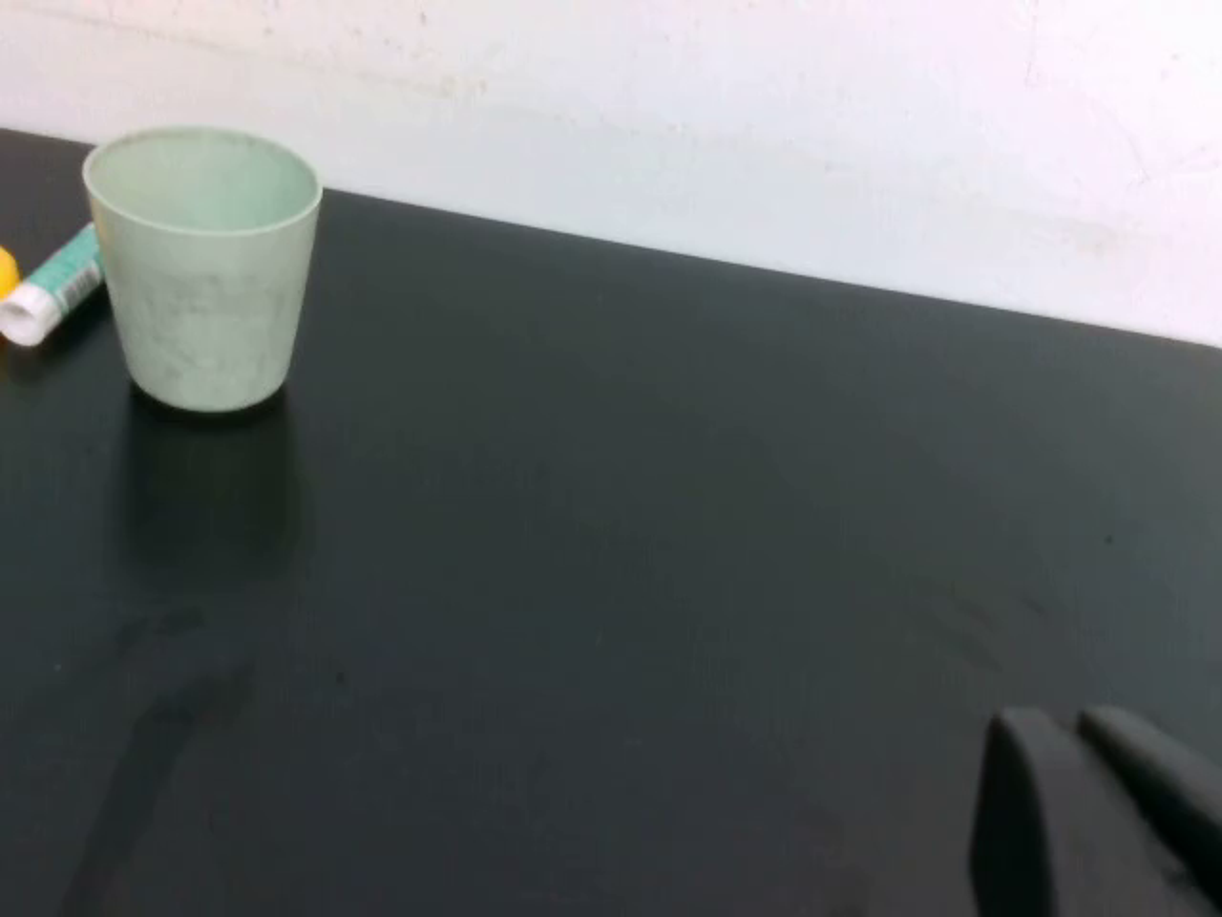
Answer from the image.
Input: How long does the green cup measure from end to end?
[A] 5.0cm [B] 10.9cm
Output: B
